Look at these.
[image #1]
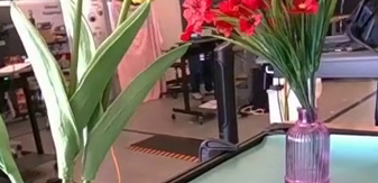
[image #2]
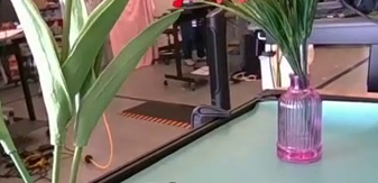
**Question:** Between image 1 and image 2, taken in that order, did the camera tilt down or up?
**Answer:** down

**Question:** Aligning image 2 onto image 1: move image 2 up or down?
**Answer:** down

